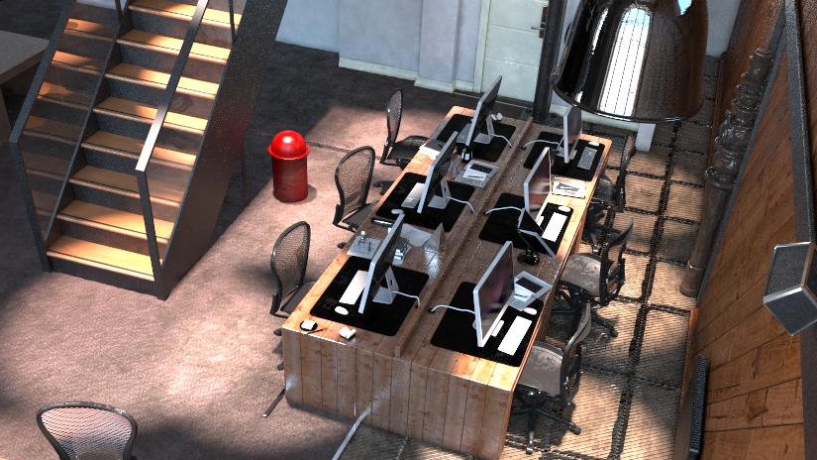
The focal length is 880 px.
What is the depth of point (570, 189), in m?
8.218
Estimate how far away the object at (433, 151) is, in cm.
862.9
